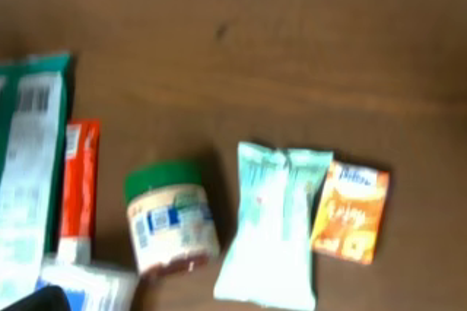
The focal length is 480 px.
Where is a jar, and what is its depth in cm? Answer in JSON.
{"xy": [175, 243], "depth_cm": 36.6}
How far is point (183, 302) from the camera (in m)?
0.416
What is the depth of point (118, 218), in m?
0.449
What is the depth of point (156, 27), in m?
0.507
